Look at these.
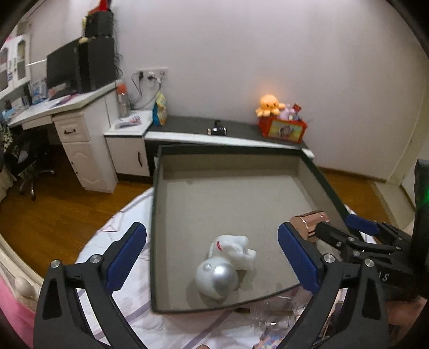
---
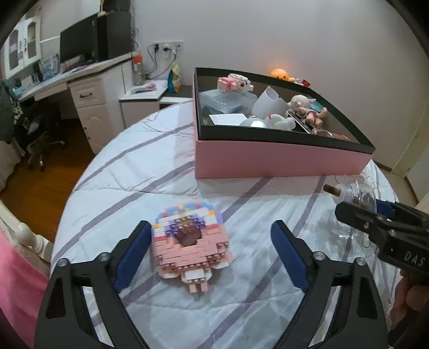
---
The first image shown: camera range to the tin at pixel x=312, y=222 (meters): 0.174
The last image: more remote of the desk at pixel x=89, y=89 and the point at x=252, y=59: point at x=252, y=59
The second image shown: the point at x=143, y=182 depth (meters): 0.150
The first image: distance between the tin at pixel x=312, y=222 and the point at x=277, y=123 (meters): 1.001
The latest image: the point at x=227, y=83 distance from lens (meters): 0.217
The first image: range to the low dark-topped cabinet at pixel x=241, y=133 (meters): 1.094
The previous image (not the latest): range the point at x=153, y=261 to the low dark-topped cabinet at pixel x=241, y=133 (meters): 1.063
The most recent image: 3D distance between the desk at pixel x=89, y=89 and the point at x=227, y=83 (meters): 0.969
